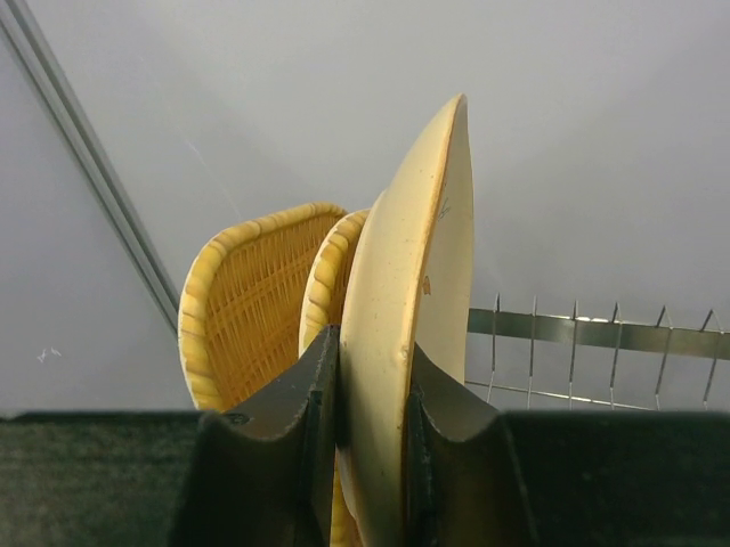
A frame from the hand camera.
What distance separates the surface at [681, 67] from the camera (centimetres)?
33.0 centimetres.

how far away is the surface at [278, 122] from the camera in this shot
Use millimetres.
480 millimetres.

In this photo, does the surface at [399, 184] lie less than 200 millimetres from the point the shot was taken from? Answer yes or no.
Yes.

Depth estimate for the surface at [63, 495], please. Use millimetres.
30 millimetres.

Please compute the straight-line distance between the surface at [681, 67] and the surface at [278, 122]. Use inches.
14.3 inches.

